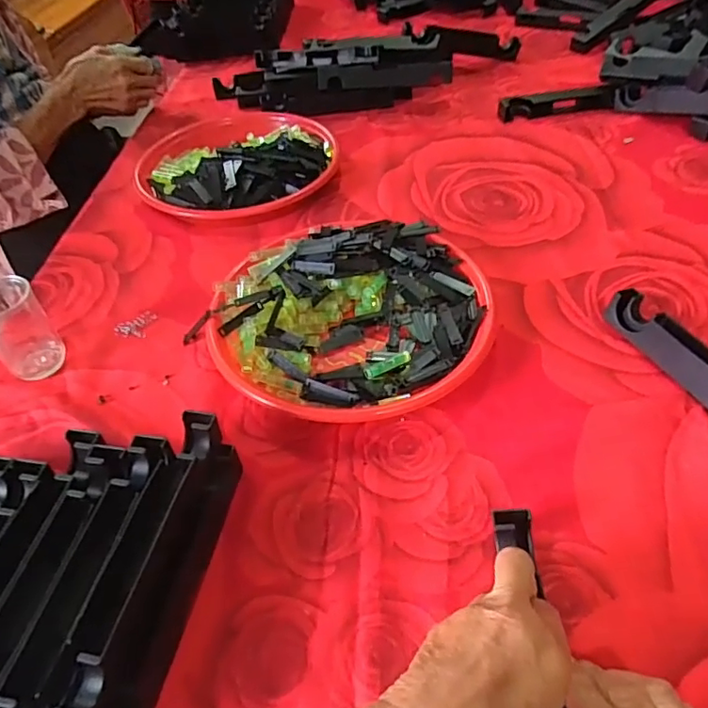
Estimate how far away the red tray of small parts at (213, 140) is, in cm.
69.4
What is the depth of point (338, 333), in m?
0.484
